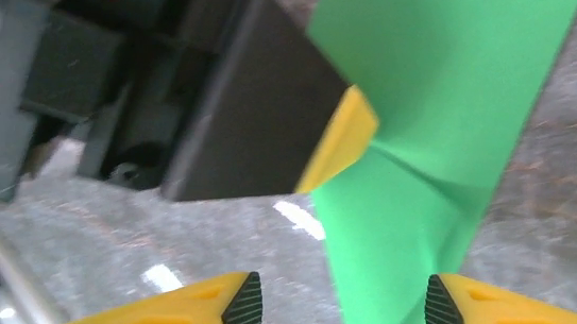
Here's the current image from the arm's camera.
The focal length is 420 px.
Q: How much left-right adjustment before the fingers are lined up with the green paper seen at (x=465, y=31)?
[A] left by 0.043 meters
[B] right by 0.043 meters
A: [B]
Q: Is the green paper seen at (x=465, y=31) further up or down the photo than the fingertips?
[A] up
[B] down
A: [A]
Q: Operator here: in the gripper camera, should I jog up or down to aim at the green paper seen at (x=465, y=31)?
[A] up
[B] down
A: [A]
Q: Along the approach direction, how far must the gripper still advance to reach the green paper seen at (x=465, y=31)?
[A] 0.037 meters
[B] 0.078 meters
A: [B]
